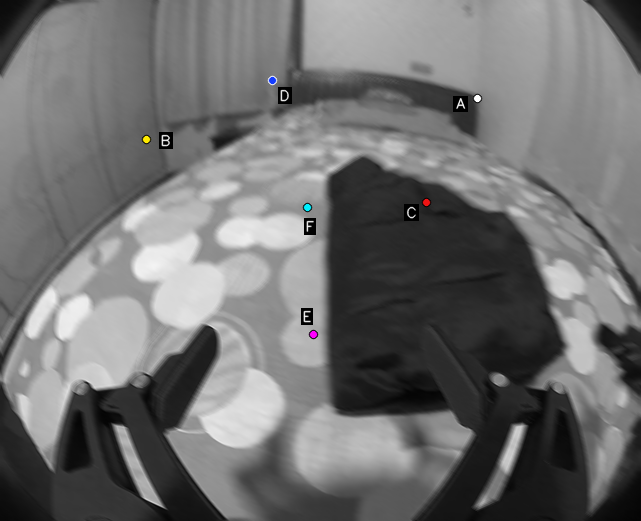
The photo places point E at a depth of 0.245 metres.
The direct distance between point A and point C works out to 1.903 metres.
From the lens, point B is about 1.636 metres away.
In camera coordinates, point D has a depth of 1.488 metres.
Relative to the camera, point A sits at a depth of 1.313 metres.
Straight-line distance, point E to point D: 1.930 metres.
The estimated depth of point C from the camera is 0.270 metres.
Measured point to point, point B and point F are 2.202 metres apart.
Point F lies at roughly 0.458 metres from the camera.
